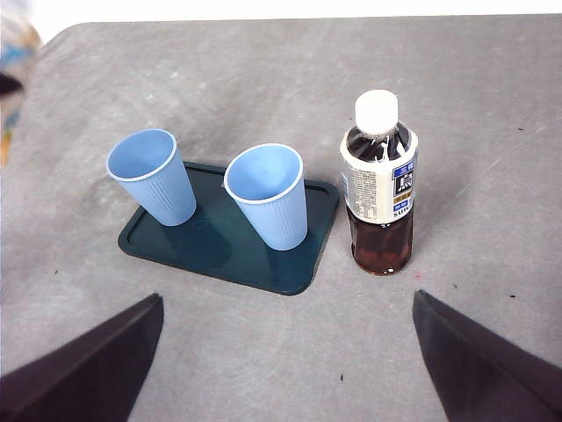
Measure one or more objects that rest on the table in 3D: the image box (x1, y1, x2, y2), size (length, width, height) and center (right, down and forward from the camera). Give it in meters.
brown bottle: [340, 90, 418, 275], [0.058, 0.039, 0.211], [0.089, -0.006, 0.356] m

